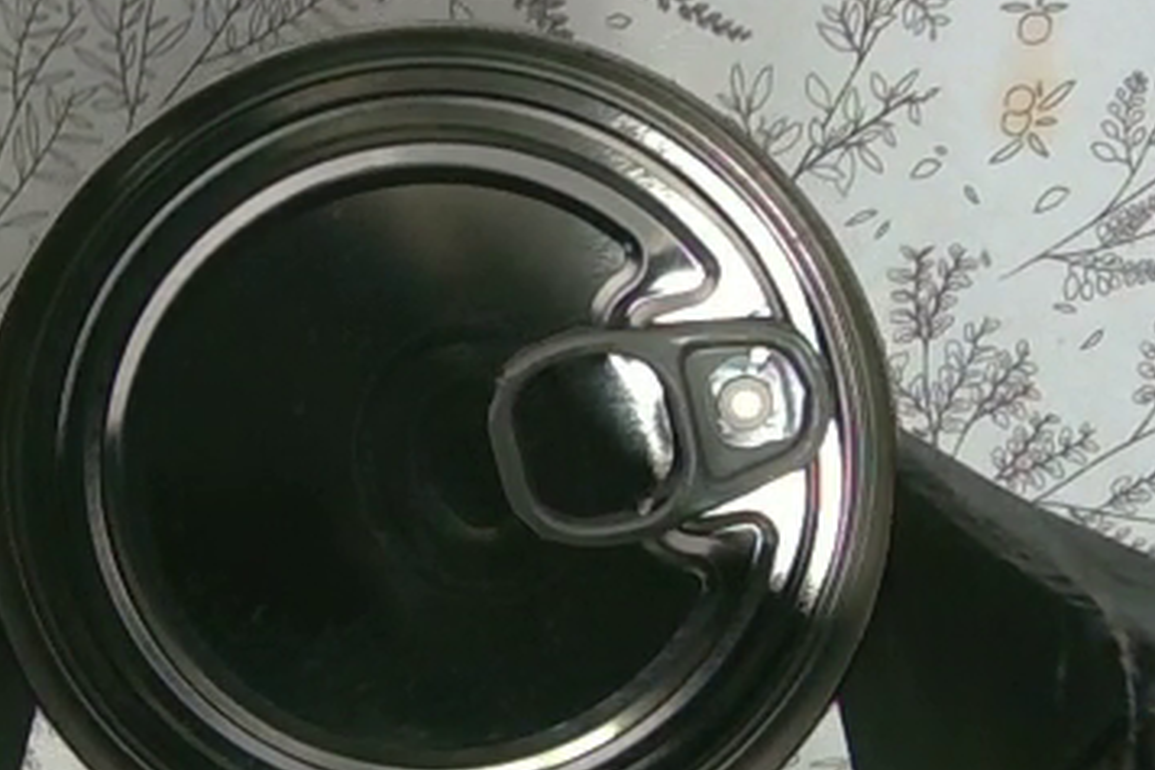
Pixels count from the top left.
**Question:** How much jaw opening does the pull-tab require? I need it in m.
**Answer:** roughly 0.019 m

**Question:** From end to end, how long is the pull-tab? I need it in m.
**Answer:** 0.032 m.

